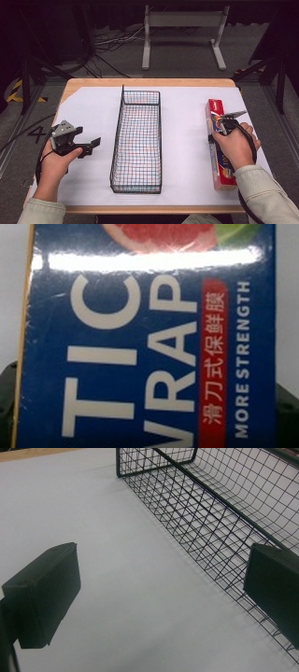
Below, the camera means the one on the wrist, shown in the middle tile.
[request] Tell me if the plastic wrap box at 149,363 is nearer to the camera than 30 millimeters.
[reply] No
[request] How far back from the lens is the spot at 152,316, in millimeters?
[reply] 69
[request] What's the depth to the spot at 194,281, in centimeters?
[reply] 7.1
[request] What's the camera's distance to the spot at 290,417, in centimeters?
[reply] 7.6
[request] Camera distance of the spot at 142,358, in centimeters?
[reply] 6.8
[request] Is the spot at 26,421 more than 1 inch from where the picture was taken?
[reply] Yes
